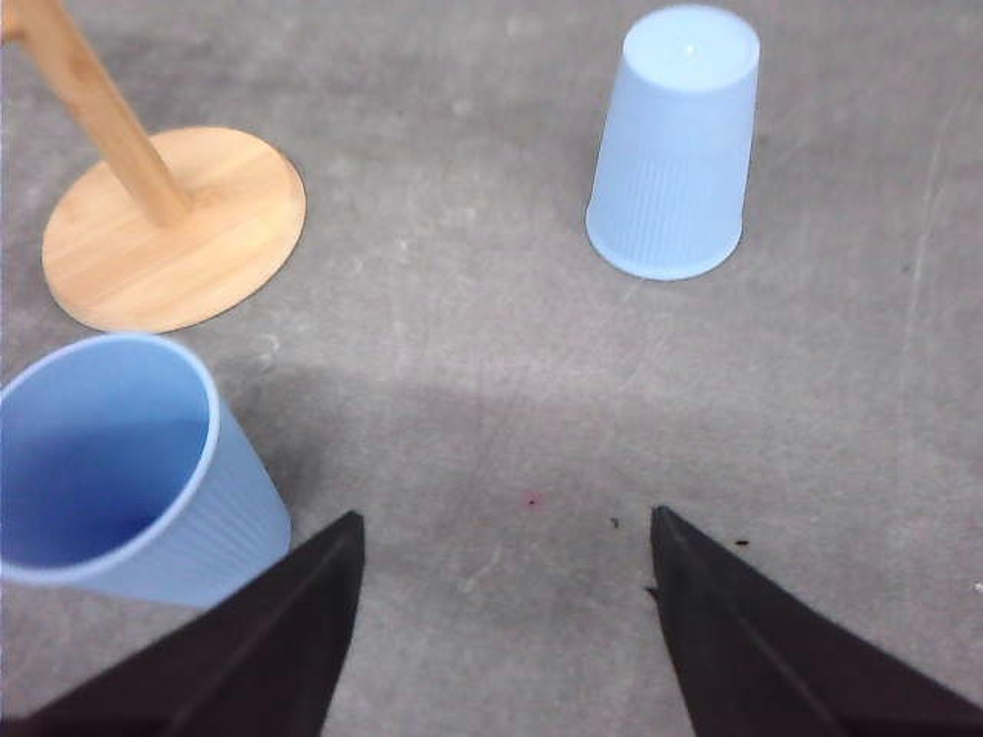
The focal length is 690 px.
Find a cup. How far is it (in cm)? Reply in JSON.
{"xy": [139, 495], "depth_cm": 29.0}
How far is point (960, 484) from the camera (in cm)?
29.8
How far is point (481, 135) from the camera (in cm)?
43.0
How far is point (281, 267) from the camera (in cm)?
38.8
